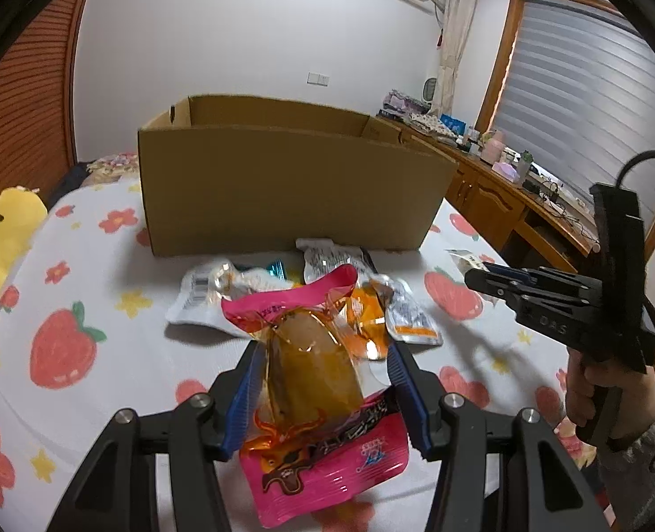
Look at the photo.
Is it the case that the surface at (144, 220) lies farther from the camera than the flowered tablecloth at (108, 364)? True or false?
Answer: true
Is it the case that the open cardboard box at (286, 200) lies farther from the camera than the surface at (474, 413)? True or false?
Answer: true
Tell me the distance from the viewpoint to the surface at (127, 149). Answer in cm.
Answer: I'd say 150.8 centimeters.
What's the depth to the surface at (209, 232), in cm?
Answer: I'd say 22.6 centimeters.
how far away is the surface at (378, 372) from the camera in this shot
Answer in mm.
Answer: About 186 millimeters from the camera.
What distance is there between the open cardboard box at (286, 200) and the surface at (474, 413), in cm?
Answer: 20.8 centimeters
